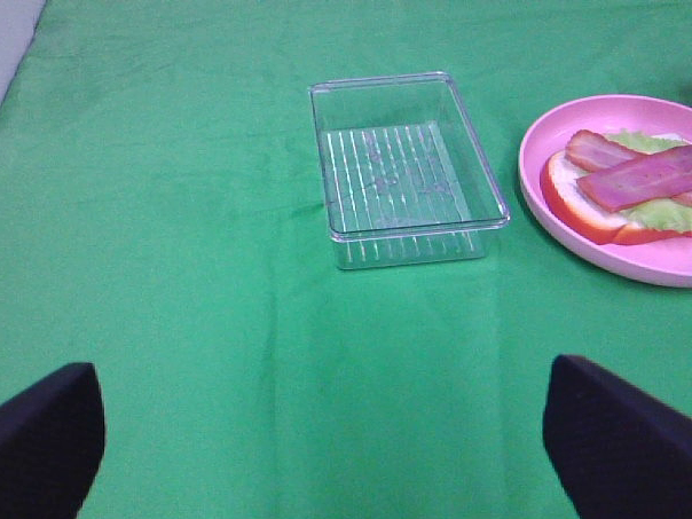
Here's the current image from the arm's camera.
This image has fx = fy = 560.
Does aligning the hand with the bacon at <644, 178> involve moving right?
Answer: yes
